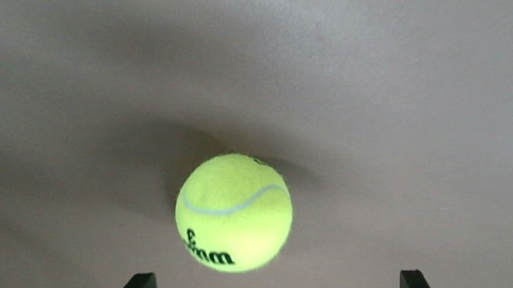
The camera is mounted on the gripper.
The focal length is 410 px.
### Is the tennis ball wider than what fits between fingers that open to 1.2 inches?
yes

### Which direction on screen, down or up, brings the tennis ball to the black logo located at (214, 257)?
down

